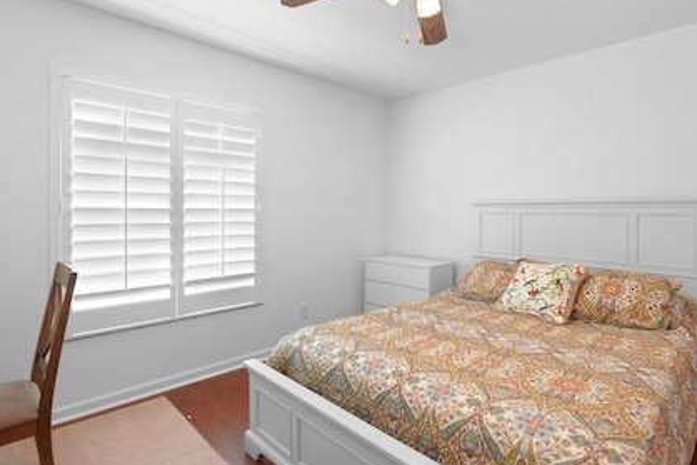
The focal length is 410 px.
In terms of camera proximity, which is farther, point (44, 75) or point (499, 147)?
point (499, 147)

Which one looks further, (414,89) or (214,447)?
(414,89)

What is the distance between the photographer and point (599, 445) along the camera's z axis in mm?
1150

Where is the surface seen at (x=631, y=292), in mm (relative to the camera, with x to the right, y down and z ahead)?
(1644, 343, 2307)

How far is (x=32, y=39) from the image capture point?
234 centimetres

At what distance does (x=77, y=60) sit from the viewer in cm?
248

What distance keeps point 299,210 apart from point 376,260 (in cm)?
91

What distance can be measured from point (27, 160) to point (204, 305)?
137 cm

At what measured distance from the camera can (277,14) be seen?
2.49m

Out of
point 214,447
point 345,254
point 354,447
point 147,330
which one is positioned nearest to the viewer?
point 354,447

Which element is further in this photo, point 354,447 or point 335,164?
point 335,164

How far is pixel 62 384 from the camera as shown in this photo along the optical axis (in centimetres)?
255

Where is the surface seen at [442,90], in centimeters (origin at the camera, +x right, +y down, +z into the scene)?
(92, -138, 387)

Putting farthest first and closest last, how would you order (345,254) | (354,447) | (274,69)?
1. (345,254)
2. (274,69)
3. (354,447)

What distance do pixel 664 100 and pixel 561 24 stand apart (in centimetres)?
88

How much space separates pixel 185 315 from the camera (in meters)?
2.98

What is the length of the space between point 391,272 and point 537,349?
2.00 metres

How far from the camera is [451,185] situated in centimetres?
383

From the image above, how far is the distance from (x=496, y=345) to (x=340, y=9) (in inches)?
81.1

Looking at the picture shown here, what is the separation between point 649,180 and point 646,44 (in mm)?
926

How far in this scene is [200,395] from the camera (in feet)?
9.38

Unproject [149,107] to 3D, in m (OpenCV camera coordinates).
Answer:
(-1.28, -0.82, 2.72)

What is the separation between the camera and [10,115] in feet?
7.53
